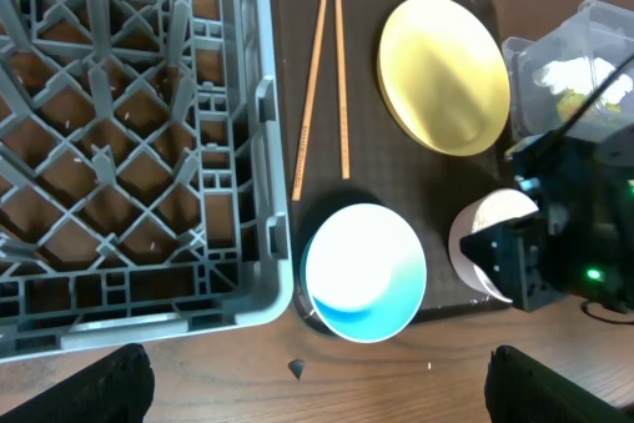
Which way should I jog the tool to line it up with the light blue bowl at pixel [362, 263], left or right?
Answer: Right, as far as I can tell.
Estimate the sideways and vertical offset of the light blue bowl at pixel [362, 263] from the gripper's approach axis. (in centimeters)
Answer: It's 4.8 centimetres right and 13.7 centimetres down in the gripper's frame.
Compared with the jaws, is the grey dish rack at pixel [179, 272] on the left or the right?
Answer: Easy: left.
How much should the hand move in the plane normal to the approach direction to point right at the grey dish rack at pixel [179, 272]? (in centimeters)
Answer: To center the grey dish rack at pixel [179, 272] on the tool axis, the gripper moves 10.8 centimetres left and 10.6 centimetres down.
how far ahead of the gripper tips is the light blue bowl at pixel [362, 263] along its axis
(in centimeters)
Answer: Approx. 27.0 centimetres.
